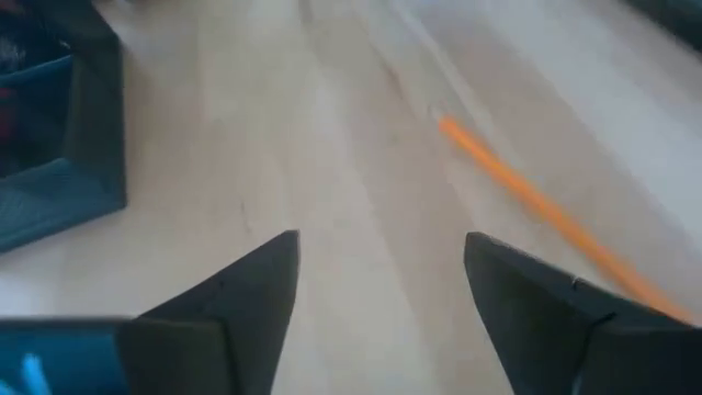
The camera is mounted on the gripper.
If you covered the right half of this photo with your hand, would most of the orange pencil located at [539, 209] still be visible?
no
Compared with panning left, does panning the camera right carry more or less chance of the organizer located at [76, 165] blocking the middle of the view?
less
Which side should I shove the organizer located at [76, 165] from, right or left, so it slides out of the frame across the closer side edge?
right
